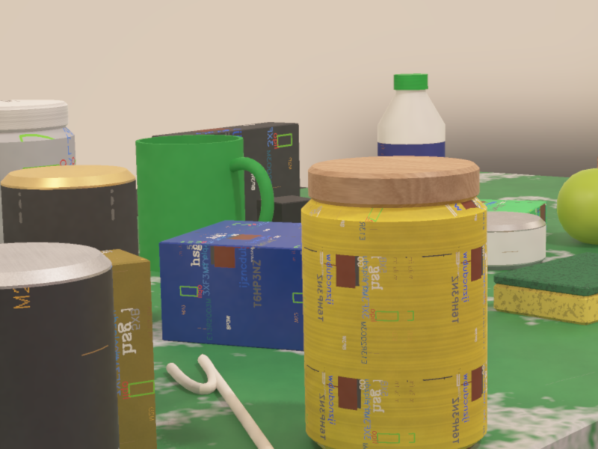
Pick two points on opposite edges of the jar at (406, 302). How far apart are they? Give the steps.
Actual size ≈ 8.2 cm
Endpoints: (303, 302), (486, 302)
Apparent size = 486 − 303 = 183 px
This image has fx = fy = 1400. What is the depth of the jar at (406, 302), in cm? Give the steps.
Depth = focal length × actual size ÷ apparent size = 1400 × 8.2 ÷ 183 = 62.7 cm
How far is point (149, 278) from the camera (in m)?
0.632
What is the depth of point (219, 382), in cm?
74.1
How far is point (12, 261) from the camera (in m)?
0.508
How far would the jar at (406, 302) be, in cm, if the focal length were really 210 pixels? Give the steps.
Depth = focal length × actual size ÷ apparent size = 210 × 8.2 ÷ 183 = 9.4 cm
